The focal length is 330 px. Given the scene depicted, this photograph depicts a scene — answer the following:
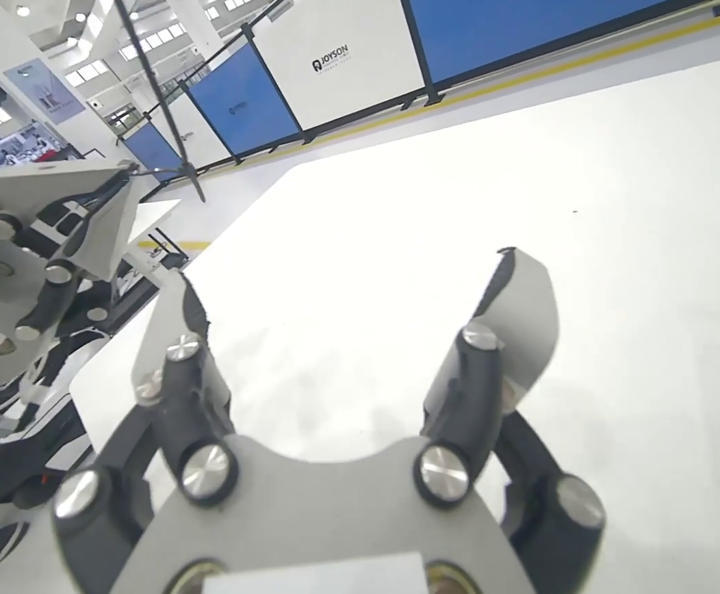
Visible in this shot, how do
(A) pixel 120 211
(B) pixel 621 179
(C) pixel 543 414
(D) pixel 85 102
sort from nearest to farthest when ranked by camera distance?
1. (A) pixel 120 211
2. (C) pixel 543 414
3. (B) pixel 621 179
4. (D) pixel 85 102

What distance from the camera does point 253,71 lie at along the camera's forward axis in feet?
8.582

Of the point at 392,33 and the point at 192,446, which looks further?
the point at 392,33

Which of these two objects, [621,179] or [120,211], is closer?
[120,211]

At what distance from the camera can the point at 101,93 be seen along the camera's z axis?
3881 millimetres

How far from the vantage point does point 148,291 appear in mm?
1970

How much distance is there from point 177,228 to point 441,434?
3539 mm

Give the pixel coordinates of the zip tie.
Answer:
(126, 27)

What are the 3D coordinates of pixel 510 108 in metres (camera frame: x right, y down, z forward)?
(0.825, -1.034, 1.635)

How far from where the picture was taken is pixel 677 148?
254mm

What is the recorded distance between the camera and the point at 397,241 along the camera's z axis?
0.337 meters

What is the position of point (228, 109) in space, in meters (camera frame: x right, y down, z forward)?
(-1.434, -2.097, 3.100)

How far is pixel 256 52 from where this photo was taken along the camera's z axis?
2445 mm

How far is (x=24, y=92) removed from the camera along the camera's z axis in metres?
2.958

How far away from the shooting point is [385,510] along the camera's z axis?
5.7 cm

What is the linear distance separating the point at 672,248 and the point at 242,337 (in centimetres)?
36.1

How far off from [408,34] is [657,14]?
4.145 ft

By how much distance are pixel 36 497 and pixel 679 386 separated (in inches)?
79.59
